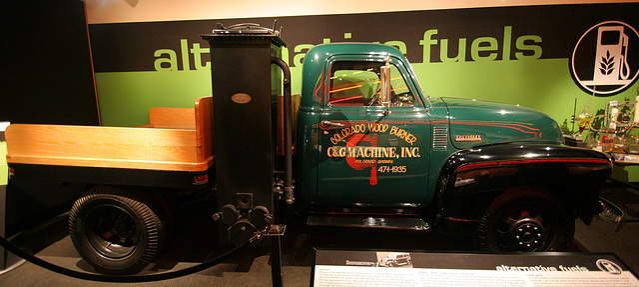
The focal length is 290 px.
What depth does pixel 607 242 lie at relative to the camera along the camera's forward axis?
2.85 m

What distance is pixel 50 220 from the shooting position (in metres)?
3.43

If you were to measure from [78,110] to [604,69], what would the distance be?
7.02 m

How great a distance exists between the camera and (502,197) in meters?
2.25

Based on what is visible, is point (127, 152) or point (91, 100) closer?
point (127, 152)

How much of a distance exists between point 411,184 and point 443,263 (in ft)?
2.93

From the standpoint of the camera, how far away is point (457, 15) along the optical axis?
3.75 m

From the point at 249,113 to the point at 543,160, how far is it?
2.18m

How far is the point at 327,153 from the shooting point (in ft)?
7.73

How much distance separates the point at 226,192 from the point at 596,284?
87.2 inches

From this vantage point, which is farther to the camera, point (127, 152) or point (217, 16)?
point (217, 16)

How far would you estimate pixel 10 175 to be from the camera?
7.59ft

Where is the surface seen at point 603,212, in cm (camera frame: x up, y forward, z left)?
(-55, 235, -227)

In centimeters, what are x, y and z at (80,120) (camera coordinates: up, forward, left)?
(31, 401, 326)

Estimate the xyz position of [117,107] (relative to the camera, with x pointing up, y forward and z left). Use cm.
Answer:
(53, 433, 298)

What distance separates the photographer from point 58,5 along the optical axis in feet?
12.0

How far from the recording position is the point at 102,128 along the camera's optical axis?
85.0 inches

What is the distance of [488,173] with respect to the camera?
7.18 ft

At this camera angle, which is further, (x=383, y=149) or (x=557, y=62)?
(x=557, y=62)

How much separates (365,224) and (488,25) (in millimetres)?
3127

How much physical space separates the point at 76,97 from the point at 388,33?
4258mm
